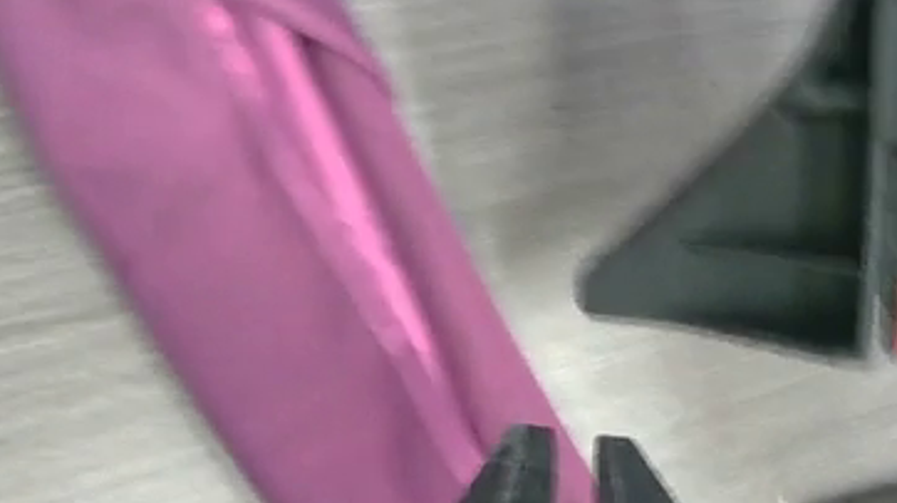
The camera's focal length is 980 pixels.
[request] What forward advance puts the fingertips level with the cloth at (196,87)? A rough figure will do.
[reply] 13 cm
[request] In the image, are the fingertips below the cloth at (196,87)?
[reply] yes
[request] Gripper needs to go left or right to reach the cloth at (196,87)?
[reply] left
